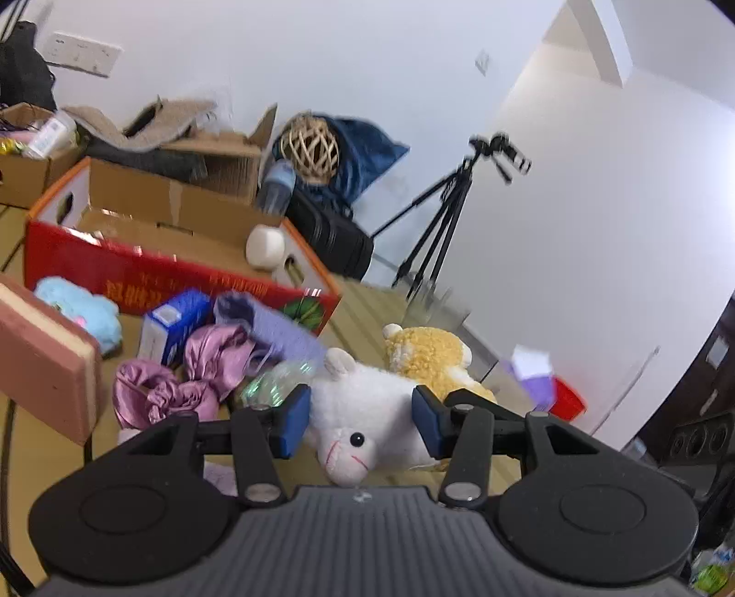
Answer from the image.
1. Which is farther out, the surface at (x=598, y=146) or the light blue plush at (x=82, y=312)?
The surface at (x=598, y=146) is the more distant one.
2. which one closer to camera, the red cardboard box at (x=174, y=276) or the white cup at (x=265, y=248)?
The red cardboard box.
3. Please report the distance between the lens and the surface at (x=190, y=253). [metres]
Roughly 0.412 meters.
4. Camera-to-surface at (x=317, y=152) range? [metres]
Approximately 0.904 meters.
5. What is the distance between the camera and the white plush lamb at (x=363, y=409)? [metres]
Roughly 0.141 meters from the viewpoint.
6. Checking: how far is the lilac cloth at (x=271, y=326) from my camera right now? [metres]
Roughly 0.258 meters from the viewpoint.
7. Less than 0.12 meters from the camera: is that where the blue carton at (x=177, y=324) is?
no
